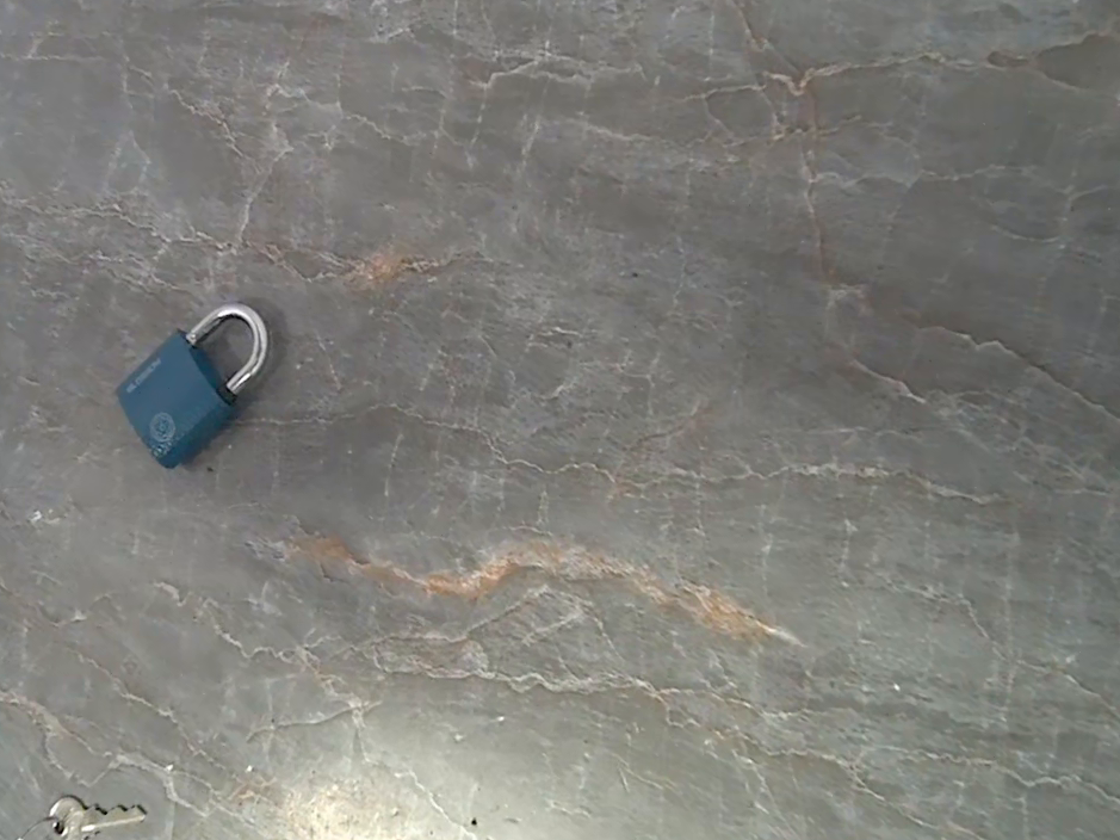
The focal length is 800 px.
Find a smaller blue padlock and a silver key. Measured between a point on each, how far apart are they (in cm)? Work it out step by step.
Smaller blue padlock: pixel (178, 400), depth ≈ 30.2 cm
Silver key: pixel (75, 817), depth ≈ 31.4 cm
Difference in the image plane ≈ 15.8 cm
Depth difference = 31.4 - 30.2 = 1.2 cm
Distance = sqrt(difference in the image plane^2 + depth difference^2) = sqrt(15.8^2 + 1.2^2) = 15.8 cm
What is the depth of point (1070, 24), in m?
0.24
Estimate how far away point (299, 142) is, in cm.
31.4
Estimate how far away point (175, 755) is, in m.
0.30
